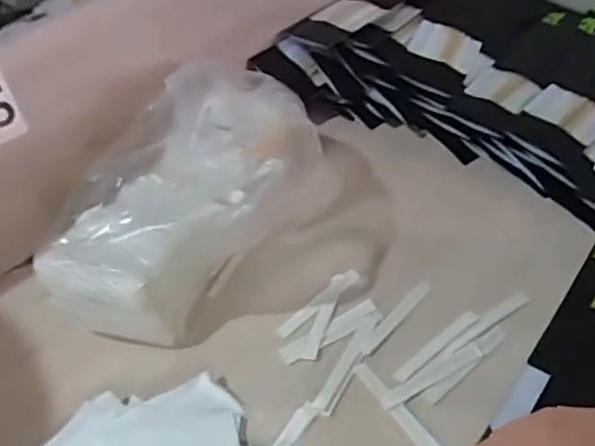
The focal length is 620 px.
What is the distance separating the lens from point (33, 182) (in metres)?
0.601

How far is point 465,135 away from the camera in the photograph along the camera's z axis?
0.646 m

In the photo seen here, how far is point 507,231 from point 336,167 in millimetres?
185

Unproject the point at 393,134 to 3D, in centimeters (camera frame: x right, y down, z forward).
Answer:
(10.8, -10.0, 69.0)

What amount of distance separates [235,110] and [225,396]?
0.902 ft

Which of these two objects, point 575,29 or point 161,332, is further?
point 575,29

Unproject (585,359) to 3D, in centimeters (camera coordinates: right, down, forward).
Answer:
(22.3, 10.6, 46.6)

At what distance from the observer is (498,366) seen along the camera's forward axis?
1.549 ft

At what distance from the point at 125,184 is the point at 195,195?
0.061m

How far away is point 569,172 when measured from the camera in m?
0.577

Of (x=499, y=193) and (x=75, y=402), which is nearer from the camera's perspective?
(x=75, y=402)

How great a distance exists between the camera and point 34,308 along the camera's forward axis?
1.842 feet

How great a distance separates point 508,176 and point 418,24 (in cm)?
21.8

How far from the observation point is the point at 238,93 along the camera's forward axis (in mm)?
606

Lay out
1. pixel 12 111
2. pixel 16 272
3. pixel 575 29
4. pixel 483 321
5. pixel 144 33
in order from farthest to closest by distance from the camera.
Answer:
1. pixel 144 33
2. pixel 575 29
3. pixel 16 272
4. pixel 12 111
5. pixel 483 321

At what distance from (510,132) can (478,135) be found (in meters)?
0.035

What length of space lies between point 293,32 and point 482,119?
0.796 ft

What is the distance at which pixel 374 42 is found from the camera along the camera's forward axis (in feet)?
2.254

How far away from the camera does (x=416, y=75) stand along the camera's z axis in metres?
0.670

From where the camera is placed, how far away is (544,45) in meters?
0.714

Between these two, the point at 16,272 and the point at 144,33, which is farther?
the point at 144,33

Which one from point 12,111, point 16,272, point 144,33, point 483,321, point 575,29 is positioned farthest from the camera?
point 144,33

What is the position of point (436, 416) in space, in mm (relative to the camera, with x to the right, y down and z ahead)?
(105, 146, 460)
